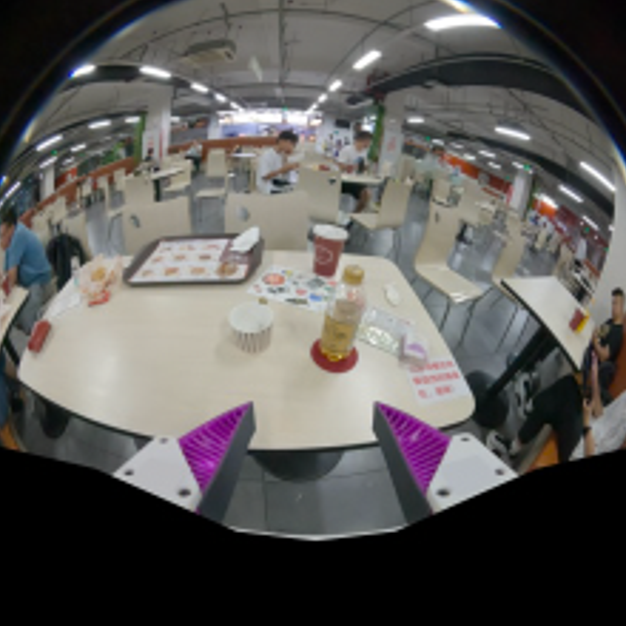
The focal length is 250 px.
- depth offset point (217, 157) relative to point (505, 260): 5.6 feet
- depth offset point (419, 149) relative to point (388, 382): 17.1 feet
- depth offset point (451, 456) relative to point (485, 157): -16.6 feet
